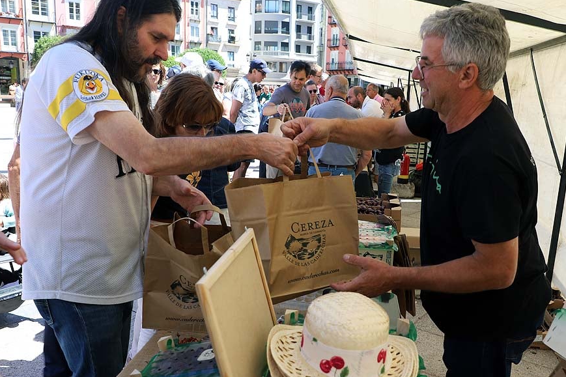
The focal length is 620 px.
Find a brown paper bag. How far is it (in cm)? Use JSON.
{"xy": [299, 228], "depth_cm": 175.1}
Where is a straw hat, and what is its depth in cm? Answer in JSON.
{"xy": [342, 357], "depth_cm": 119.1}
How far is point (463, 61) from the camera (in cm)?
164.1
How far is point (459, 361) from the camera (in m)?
1.760
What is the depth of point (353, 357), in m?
1.191
